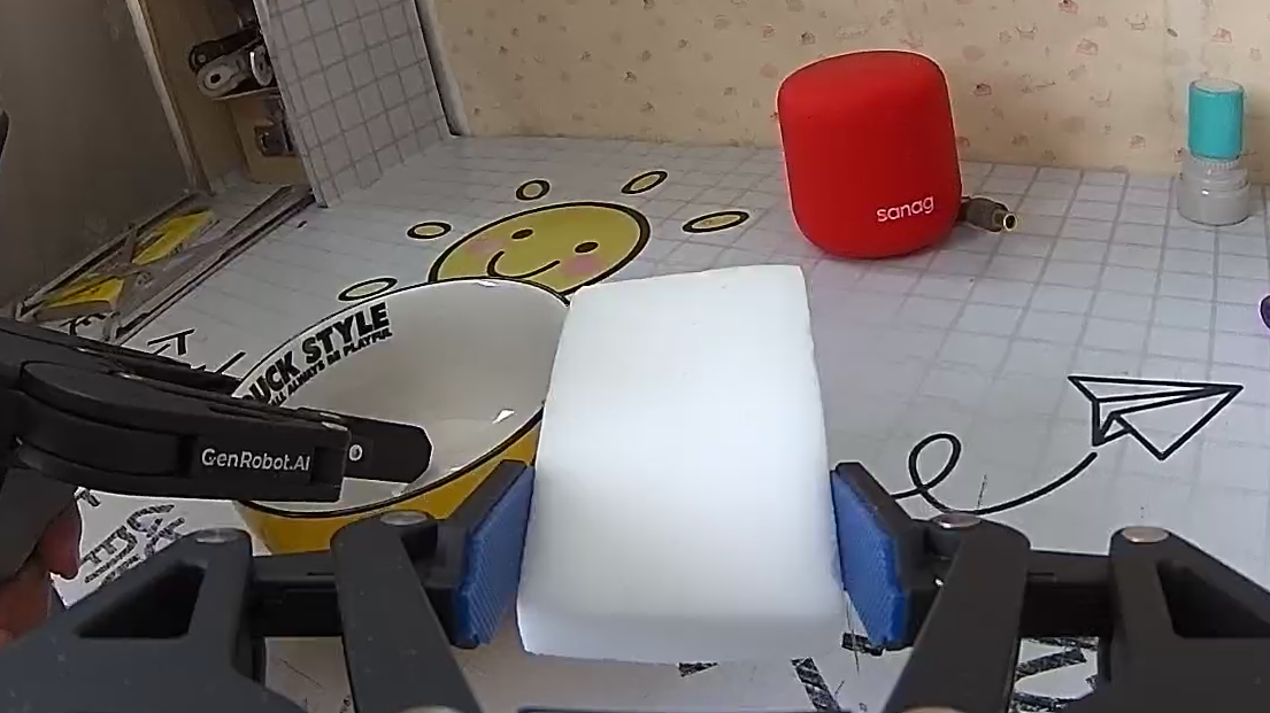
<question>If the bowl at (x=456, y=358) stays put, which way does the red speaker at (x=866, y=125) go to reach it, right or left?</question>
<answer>Left.</answer>
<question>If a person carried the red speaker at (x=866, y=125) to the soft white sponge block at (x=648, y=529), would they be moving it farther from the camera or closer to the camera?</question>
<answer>Closer.</answer>
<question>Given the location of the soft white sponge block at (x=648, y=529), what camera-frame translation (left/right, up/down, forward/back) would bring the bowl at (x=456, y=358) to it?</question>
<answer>Right by 7.3 centimetres, down by 1.0 centimetres, back by 16.0 centimetres.</answer>
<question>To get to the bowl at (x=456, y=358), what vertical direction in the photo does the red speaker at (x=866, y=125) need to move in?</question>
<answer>Down.</answer>
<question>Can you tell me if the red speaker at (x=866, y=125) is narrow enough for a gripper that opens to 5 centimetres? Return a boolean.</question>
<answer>False</answer>
